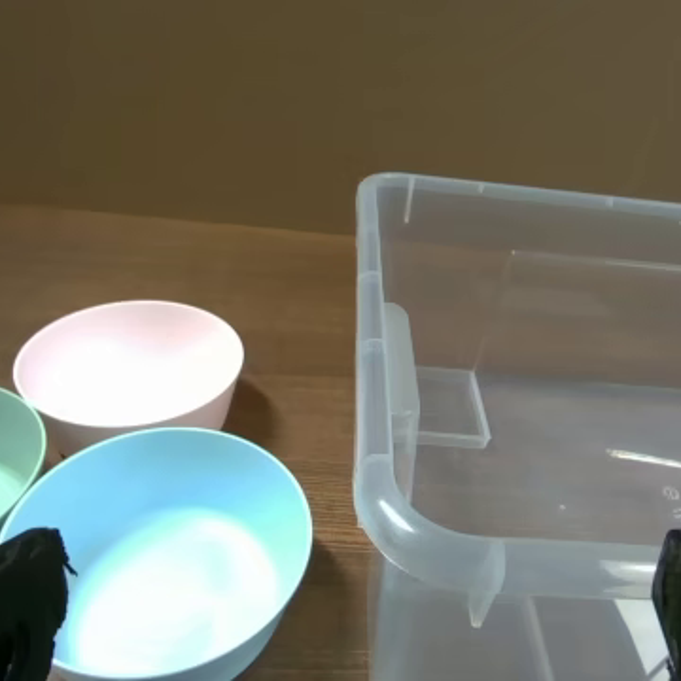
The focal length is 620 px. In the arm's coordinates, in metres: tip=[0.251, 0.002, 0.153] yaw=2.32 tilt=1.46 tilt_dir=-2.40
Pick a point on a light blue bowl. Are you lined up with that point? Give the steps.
Light blue bowl: at (176, 507)
Spot straight below the gripper: below the picture
Gap right in the picture ~ -0.074 m
Gap up in the picture ~ 0.145 m
Picture right, in the arm's axes = (cos(yaw), sin(yaw)) = (cos(2.32), sin(2.32)) = (-0.681, 0.732)
Picture up, in the arm's axes = (-sin(yaw), cos(yaw)) = (-0.732, -0.681)
Move = gap right * picture right + gap up * picture up = -0.074 * (-0.681, 0.732) + 0.145 * (-0.732, -0.681) = (-0.056, -0.153) m
Goal = tip + move = (0.251, 0.002) + (-0.056, -0.153) = (0.195, -0.151) m
Distance to move = sqrt((-0.056)**2 + (-0.153)**2) = 0.163 m
Lined up (within 0.02 m)? 0.163 >= 0.02, so no
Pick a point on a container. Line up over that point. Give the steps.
Container: at (651, 367)
Spot straight below the gripper: below the picture
Gap right in the picture ~ 0.216 m
Gap up in the picture ~ 0.289 m
Picture right, in the arm's axes = (cos(yaw), sin(yaw)) = (cos(2.32), sin(2.32)) = (-0.681, 0.732)
Picture up, in the arm's axes = (-sin(yaw), cos(yaw)) = (-0.732, -0.681)
Move = gap right * picture right + gap up * picture up = 0.216 * (-0.681, 0.732) + 0.289 * (-0.732, -0.681) = (-0.359, -0.039) m
Goal = tip + move = (0.251, 0.002) + (-0.359, -0.039) = (-0.108, -0.037) m
Distance to move = sqrt((-0.359)**2 + (-0.039)**2) = 0.361 m
Lined up already (within 0.02 m)? 0.361 >= 0.02, so no
